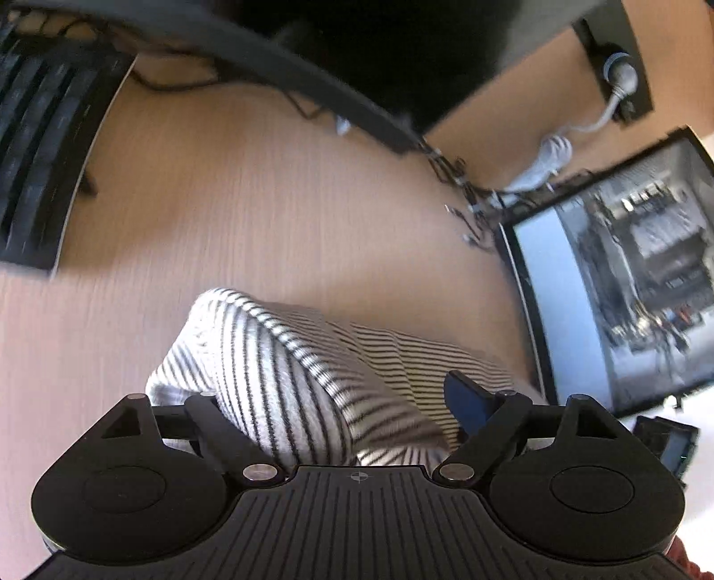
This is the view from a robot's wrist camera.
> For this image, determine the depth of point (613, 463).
5.4cm
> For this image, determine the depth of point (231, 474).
6.2cm
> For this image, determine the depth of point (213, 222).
19.1cm
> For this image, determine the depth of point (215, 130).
21.2cm
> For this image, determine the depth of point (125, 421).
7.3cm
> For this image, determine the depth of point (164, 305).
15.6cm
